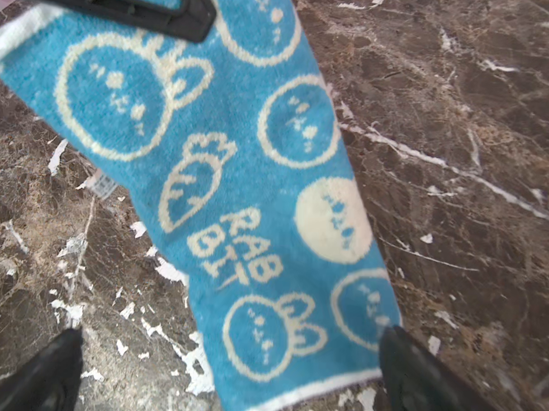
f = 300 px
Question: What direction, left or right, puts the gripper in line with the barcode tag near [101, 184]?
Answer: left

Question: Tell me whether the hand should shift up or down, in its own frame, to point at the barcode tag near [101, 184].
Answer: down

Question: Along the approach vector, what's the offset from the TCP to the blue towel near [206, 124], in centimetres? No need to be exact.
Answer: ~8 centimetres

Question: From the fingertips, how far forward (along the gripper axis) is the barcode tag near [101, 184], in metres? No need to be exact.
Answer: ~0.19 metres

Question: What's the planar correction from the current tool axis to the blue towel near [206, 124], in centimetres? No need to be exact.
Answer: left: 1 centimetre, up: 4 centimetres

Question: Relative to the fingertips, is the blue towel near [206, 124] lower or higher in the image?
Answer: higher

